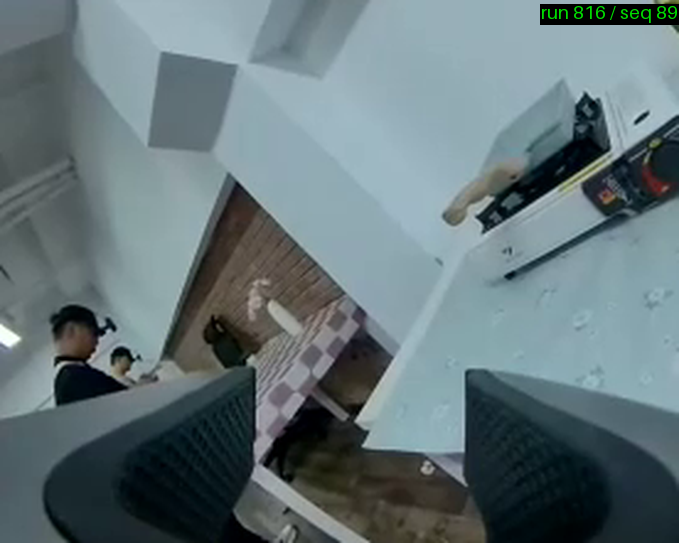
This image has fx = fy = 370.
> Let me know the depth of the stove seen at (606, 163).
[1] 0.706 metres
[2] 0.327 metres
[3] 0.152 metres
[2]
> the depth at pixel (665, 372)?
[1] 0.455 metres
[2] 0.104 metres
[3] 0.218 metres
[3]
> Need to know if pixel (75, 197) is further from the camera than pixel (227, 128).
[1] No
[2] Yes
[2]
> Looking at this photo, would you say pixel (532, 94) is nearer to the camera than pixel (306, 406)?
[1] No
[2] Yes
[2]
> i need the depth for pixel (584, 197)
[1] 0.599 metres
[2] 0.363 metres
[2]
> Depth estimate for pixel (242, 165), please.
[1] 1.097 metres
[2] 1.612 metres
[1]
